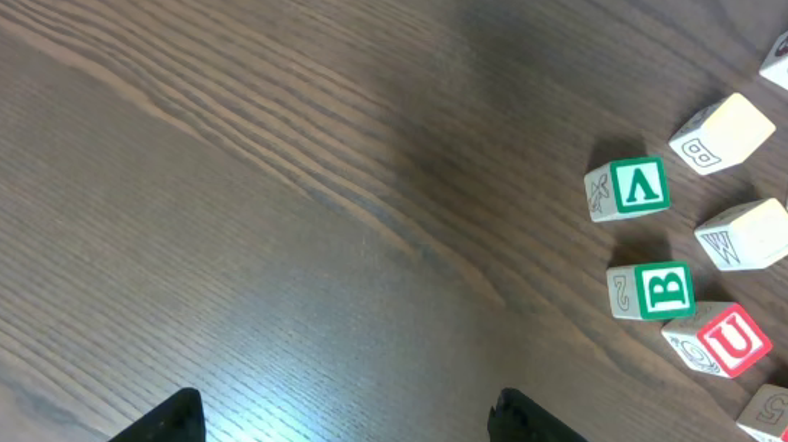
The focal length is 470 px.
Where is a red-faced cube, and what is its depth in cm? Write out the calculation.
Position in the image: (720, 343)
Edge pixels: (686, 363), (748, 314)
Apparent span = sqrt((748 - 686)^2 + (363 - 314)^2) = 79 px
Actual span: about 4.2 cm
Distance from the camera = focal length * actual span / apparent span = 470 * 4.2 / 79 = 25.0 cm
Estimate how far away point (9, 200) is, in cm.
30.3
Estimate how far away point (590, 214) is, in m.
0.288
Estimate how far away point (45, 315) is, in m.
0.295
